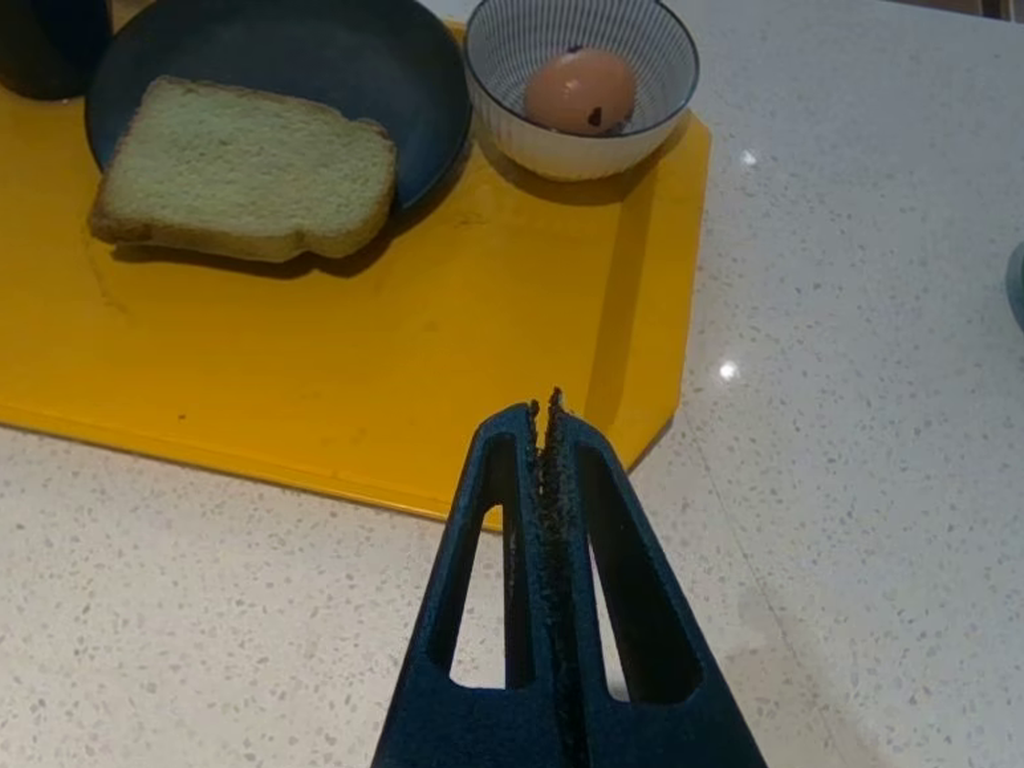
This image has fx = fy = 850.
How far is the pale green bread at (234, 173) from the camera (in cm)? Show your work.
Real size ≈ 13.6 cm
Edges: (115, 156), (392, 196)
Size in pixels = sqrt((392 - 115)^2 + (196 - 156)^2) = 280 px
Distance from the camera = focal length * real size / size in pixels = 850 * 13.6 / 280 = 41.3 cm
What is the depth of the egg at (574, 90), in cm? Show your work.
Real size ≈ 5.4 cm
Edges: (529, 85), (634, 97)
Size in pixels = sqrt((634 - 529)^2 + (97 - 85)^2) = 106 px
Distance from the camera = focal length * real size / size in pixels = 850 * 5.4 / 106 = 43.3 cm
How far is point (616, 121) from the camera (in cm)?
42.9
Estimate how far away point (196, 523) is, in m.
0.37
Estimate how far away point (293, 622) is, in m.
0.35
